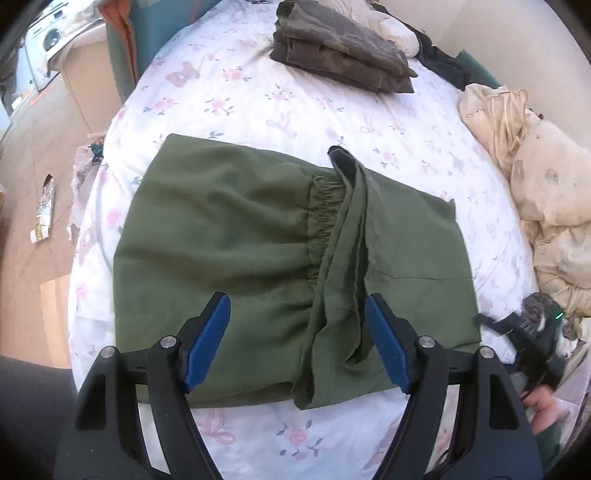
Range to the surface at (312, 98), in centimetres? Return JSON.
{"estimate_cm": 36}

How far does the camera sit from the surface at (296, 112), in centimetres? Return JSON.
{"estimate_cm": 33}

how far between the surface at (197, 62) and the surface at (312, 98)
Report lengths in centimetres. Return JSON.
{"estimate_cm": 24}

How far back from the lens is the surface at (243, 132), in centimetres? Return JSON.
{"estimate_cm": 28}

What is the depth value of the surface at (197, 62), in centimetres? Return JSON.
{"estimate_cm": 30}

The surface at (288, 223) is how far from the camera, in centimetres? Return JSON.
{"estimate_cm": 20}

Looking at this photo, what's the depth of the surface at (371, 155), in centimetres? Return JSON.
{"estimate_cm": 34}

